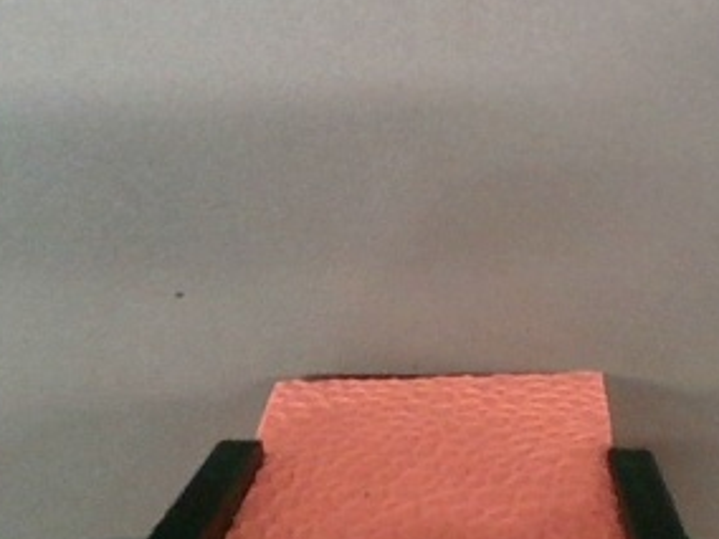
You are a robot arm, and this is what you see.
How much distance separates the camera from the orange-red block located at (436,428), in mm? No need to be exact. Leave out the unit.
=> 160
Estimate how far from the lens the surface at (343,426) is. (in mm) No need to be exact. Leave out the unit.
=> 163
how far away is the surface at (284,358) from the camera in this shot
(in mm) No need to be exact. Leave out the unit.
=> 185
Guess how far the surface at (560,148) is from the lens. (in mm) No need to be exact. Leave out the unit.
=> 160
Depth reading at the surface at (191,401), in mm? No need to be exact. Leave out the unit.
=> 193
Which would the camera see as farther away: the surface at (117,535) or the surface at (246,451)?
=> surface at (117,535)
